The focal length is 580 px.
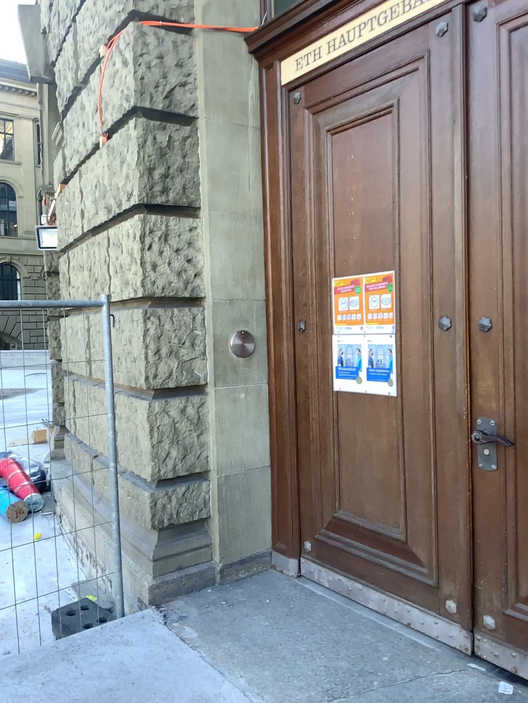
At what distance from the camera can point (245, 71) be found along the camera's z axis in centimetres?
339

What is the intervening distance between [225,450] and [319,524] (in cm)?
68

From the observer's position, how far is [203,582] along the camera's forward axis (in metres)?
3.33

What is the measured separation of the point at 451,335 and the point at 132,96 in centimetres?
212

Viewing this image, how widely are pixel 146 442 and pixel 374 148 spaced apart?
194cm

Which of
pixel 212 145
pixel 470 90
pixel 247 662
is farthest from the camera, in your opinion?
pixel 212 145

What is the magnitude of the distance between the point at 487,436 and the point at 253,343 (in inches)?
58.0

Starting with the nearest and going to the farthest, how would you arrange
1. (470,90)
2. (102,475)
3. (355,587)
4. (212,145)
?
(470,90)
(355,587)
(212,145)
(102,475)

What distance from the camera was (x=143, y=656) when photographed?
2635mm

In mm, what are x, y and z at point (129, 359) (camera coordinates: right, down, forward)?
(-725, 87, 3160)

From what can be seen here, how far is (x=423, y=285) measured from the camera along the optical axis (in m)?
2.65

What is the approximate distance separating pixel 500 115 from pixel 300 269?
1.33m

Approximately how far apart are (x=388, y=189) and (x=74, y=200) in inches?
105

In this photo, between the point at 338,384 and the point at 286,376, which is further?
the point at 286,376

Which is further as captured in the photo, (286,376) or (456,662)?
(286,376)

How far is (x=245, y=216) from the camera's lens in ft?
11.2

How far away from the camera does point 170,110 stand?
3188mm

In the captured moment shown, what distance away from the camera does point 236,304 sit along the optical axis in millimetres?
3412

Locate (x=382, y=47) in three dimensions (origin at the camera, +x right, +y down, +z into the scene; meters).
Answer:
(0.57, -1.41, 2.76)

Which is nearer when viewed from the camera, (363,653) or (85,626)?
(363,653)

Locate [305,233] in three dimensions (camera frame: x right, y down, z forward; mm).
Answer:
(238, -620, 3270)

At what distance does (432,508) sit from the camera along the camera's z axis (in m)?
2.68

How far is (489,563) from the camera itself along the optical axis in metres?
2.46
